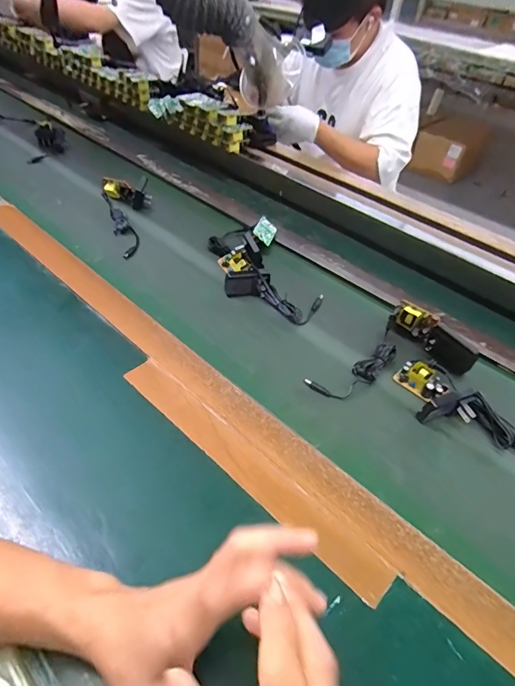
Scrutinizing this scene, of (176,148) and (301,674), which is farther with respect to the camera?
(176,148)

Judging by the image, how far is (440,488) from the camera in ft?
1.477

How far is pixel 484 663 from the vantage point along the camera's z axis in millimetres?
333

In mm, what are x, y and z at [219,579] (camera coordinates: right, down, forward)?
(-23, 145, 256)

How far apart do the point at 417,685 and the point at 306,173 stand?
36.84 inches

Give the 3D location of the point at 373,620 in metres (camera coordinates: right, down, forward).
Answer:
(0.097, 0.232, 0.350)

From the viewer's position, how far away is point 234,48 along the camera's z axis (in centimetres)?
91.9

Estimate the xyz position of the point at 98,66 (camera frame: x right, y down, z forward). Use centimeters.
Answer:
(-44.8, -77.8, 117.8)

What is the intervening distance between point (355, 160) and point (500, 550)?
0.996m

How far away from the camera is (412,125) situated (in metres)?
1.139

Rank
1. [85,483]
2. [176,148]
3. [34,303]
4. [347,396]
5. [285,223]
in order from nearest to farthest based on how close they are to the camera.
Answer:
[85,483], [347,396], [34,303], [285,223], [176,148]

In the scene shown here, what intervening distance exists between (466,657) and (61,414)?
0.443 m

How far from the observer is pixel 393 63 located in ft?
3.507

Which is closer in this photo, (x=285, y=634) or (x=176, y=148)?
(x=285, y=634)

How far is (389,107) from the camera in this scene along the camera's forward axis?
1118mm

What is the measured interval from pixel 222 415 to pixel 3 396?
0.839 ft

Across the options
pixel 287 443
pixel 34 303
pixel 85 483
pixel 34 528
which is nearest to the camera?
pixel 34 528

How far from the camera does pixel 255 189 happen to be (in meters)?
0.953

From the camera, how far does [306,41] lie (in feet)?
3.323

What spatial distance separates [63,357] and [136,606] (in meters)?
0.346

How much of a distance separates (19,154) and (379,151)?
2.924ft

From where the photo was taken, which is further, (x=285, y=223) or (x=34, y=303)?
(x=285, y=223)

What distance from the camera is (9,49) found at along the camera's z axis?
4.578 ft
